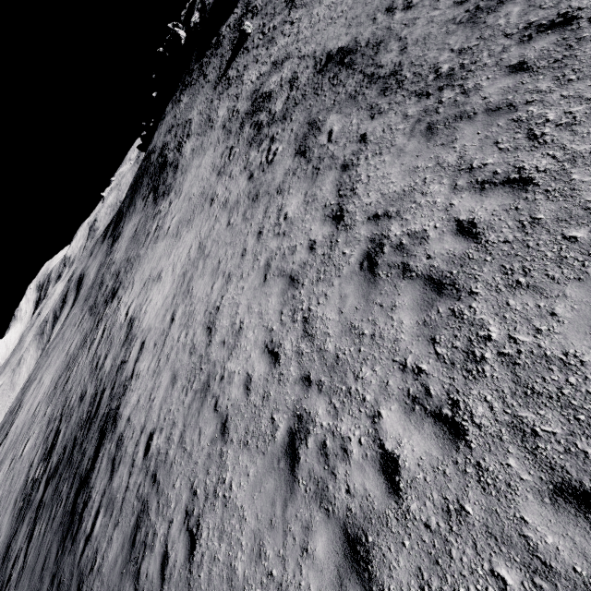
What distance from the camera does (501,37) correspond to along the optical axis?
7.08 meters

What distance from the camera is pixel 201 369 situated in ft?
30.9

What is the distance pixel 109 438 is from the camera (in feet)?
40.1

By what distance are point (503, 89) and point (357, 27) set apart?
12.9 metres

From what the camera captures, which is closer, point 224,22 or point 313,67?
point 313,67

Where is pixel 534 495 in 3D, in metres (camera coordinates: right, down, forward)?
(2.49, 2.09, 3.08)

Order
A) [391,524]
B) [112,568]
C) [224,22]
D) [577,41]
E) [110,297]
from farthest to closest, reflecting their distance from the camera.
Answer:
[224,22]
[110,297]
[112,568]
[577,41]
[391,524]

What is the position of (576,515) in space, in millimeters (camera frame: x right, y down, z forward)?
(2689, 2106, 2826)

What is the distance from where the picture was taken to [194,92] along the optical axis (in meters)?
45.9

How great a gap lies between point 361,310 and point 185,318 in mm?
9071

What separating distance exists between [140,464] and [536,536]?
1001 centimetres

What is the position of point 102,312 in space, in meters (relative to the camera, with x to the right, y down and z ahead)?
(-19.04, 1.68, 29.08)

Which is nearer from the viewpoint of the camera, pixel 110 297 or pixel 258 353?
pixel 258 353

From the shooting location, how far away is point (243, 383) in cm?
754

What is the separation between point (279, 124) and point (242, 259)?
10.2 metres

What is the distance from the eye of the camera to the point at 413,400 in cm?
441

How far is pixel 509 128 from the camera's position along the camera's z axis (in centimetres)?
561

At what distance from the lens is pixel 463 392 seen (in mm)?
3996

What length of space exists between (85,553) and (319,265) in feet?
37.7

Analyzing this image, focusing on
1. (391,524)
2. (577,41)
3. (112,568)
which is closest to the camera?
(391,524)

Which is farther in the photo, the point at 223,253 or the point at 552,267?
the point at 223,253

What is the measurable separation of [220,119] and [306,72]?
15.8 m

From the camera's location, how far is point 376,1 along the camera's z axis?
48.6 feet
